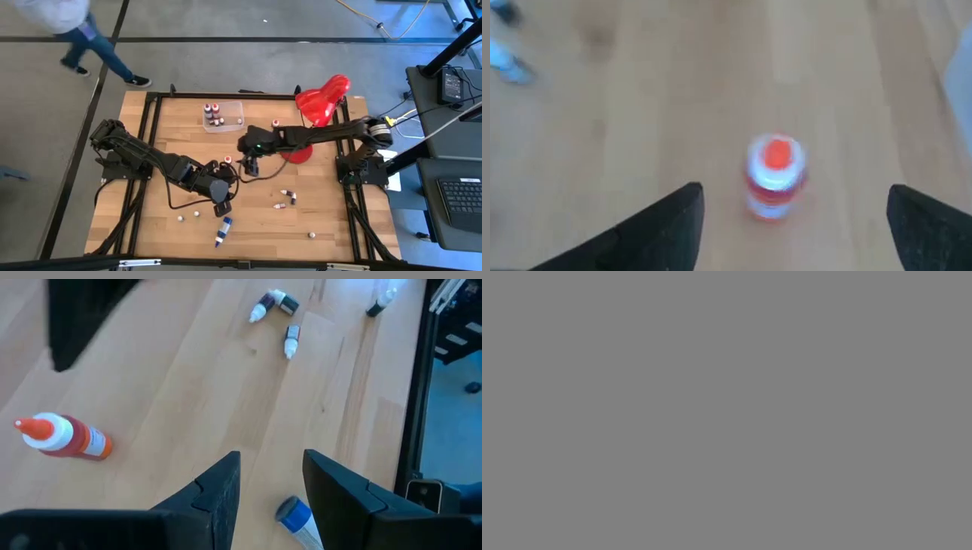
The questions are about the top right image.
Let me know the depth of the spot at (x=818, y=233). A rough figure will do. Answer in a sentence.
The camera sees the spot at (x=818, y=233) at a depth of 0.25 m.
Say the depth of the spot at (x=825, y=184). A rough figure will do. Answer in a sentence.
The photo places the spot at (x=825, y=184) at a depth of 0.27 m.
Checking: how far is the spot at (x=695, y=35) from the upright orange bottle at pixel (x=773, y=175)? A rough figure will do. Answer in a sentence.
Taking depth into account, the spot at (x=695, y=35) and the upright orange bottle at pixel (x=773, y=175) are 0.19 m apart.
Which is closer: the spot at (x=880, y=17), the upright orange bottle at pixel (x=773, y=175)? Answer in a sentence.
Comparing the spot at (x=880, y=17) and the upright orange bottle at pixel (x=773, y=175), the smaller distance from the camera belongs to the upright orange bottle at pixel (x=773, y=175).
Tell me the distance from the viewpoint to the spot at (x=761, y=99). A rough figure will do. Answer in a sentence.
From where the picture was taken, the spot at (x=761, y=99) is about 0.30 m away.
